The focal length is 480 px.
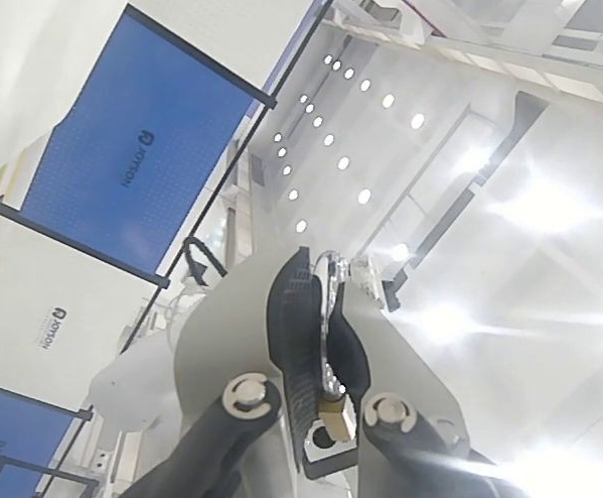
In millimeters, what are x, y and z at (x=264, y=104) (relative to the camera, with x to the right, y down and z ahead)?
(-235, -923, 3216)

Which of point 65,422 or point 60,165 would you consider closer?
point 60,165

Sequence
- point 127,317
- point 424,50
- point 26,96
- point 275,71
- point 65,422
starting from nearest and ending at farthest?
point 26,96, point 275,71, point 127,317, point 65,422, point 424,50

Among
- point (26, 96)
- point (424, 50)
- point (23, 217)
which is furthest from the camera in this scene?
point (424, 50)

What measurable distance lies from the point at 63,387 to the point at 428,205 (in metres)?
4.983

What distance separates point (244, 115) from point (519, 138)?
13.964 ft

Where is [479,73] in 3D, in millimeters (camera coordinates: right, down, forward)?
(2569, -2533, 6982)

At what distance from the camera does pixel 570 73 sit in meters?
5.360

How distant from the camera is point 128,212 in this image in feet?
11.505

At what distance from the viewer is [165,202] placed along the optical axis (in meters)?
3.475

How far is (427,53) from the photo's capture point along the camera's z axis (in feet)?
26.069

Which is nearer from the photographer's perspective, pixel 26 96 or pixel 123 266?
pixel 26 96

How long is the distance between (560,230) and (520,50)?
2662 millimetres

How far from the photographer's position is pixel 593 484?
4.074m

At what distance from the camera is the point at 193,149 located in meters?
3.305

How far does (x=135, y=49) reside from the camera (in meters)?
3.033

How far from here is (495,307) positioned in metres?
5.343

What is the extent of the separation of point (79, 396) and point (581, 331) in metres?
4.843

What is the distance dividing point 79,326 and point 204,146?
187.4cm

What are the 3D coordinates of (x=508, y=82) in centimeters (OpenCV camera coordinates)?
(280.9, -226.2, 651.5)

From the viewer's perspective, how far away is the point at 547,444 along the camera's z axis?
4418 mm

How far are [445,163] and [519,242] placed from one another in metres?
1.836
